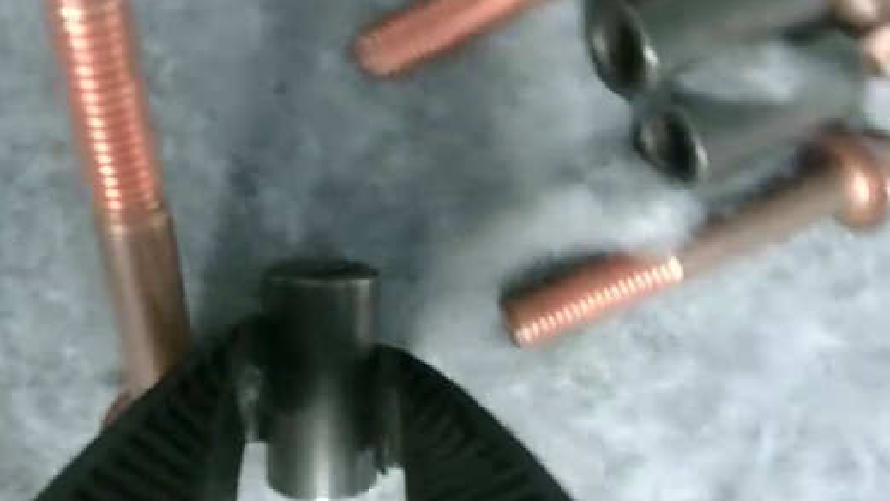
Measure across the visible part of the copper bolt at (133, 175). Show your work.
Actual size ≈ 1.0 cm
Edge pixels: (89, 184), (159, 171)
Size in the image = √((159 − 89)² + (184 − 171)²) = 71 px
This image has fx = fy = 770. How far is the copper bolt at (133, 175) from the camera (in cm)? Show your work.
Depth = focal length × actual size ÷ size in the image = 770 × 1.0 ÷ 71 = 10.8 cm
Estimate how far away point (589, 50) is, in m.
0.133
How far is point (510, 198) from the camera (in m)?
0.136
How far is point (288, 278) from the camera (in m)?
0.114
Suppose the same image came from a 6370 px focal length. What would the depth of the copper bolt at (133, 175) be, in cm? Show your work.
Depth = focal length × actual size ÷ size in the image = 6370 × 1.0 ÷ 71 = 89.7 cm
